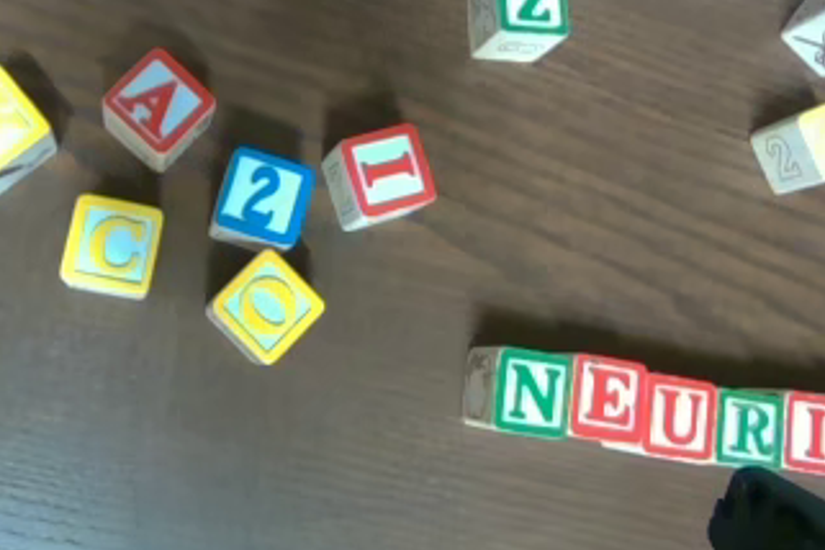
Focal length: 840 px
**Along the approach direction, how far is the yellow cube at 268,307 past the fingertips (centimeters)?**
Roughly 17.6 centimeters.

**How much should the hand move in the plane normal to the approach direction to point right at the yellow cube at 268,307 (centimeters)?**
It's 1.2 centimeters left and 8.2 centimeters down.

